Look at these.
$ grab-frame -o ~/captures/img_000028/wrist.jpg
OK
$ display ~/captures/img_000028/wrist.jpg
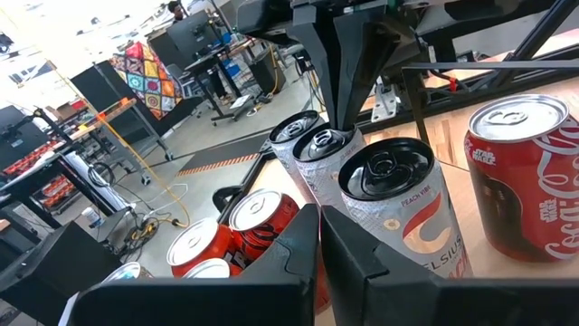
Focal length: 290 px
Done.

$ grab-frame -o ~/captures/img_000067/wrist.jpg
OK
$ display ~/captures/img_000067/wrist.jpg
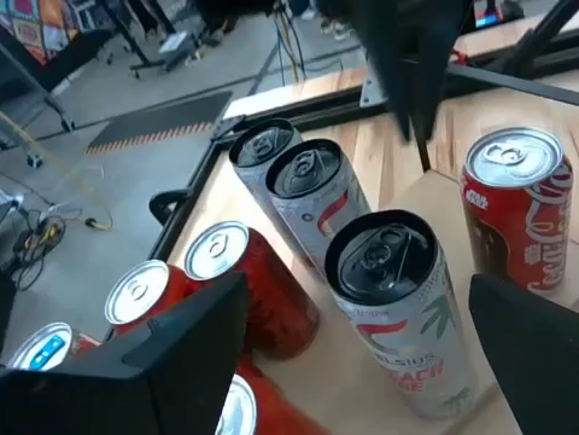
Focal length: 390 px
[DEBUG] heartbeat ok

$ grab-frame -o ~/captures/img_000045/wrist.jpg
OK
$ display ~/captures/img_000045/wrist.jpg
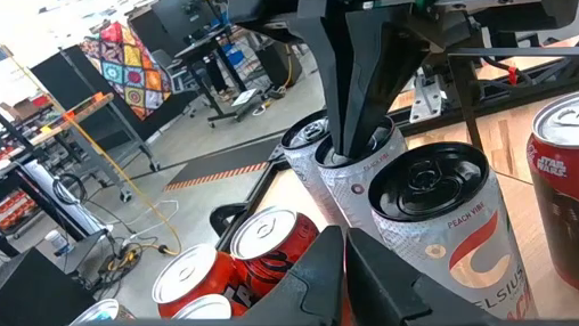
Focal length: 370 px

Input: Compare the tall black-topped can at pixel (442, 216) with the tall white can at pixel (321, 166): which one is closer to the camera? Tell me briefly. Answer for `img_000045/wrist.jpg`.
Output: That's the tall black-topped can.
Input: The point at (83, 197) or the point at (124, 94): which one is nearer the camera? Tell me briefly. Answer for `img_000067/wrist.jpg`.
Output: The point at (83, 197), by the look of it.
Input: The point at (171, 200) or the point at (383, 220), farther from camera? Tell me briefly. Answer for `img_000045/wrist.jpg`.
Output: I think the point at (171, 200).
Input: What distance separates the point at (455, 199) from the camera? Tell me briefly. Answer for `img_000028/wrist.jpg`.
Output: I'd estimate 32.2 cm.
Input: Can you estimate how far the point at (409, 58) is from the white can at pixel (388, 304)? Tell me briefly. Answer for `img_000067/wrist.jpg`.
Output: About 9.7 cm apart.
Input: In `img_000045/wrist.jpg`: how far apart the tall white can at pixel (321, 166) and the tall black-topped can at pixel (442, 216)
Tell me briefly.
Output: Somewhere around 9.4 cm.
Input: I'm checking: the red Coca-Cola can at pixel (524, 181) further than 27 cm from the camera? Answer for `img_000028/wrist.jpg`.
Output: No
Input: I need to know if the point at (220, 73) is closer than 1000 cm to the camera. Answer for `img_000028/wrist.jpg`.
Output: Yes
